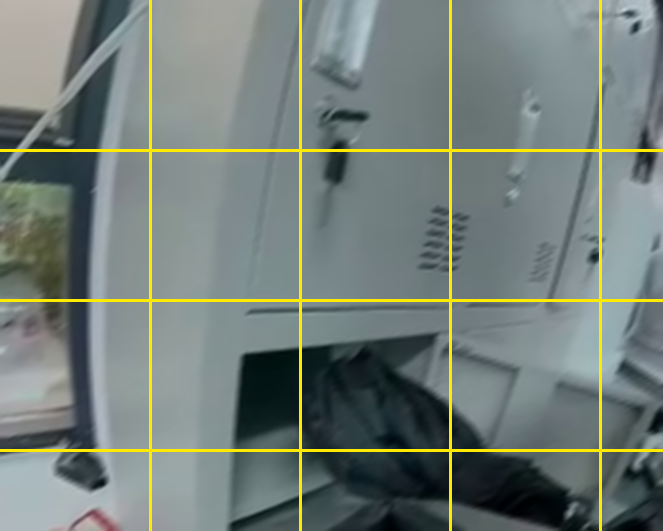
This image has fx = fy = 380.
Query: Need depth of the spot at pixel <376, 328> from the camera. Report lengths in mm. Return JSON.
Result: {"estimate_mm": 351}
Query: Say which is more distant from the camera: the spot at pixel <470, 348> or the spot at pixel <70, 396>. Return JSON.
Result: {"estimate": "spot at pixel <70, 396>"}
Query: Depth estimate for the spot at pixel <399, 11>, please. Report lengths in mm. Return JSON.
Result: {"estimate_mm": 279}
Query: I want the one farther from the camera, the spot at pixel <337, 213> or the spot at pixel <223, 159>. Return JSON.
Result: {"estimate": "spot at pixel <337, 213>"}
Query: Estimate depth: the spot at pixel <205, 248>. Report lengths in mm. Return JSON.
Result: {"estimate_mm": 247}
